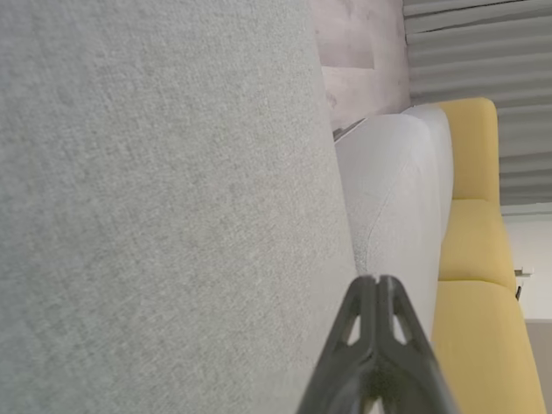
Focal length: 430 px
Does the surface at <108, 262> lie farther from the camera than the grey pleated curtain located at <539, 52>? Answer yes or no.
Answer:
No.
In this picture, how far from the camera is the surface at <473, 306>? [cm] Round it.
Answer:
140 centimetres.
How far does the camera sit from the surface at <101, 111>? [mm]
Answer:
155 millimetres.
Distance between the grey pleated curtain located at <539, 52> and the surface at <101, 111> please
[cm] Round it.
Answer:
364 centimetres.
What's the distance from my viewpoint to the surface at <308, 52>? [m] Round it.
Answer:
0.35 metres.
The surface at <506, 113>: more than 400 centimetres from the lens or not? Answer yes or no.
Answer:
No.
